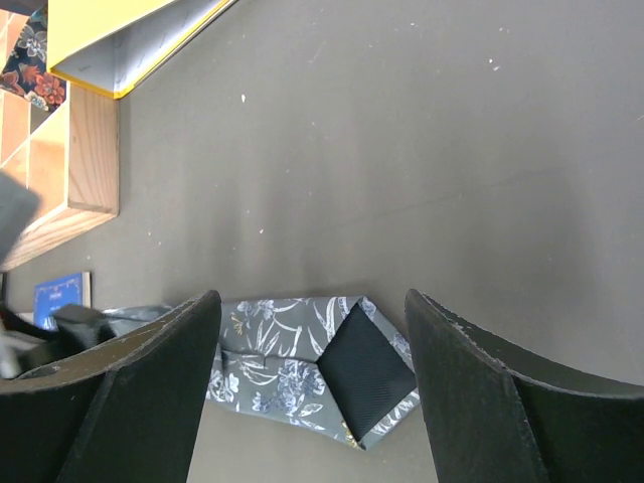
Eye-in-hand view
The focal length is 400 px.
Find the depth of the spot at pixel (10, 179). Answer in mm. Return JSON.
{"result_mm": 135}

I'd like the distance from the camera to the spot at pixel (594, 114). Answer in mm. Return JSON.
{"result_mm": 161}

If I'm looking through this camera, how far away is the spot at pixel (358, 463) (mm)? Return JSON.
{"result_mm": 211}

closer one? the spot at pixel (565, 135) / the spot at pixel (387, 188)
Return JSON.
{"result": "spot at pixel (565, 135)"}

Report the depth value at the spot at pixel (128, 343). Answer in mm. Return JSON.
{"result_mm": 92}

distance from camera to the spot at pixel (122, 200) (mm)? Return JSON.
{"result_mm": 403}

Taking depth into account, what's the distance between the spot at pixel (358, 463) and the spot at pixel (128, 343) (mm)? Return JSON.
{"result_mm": 166}

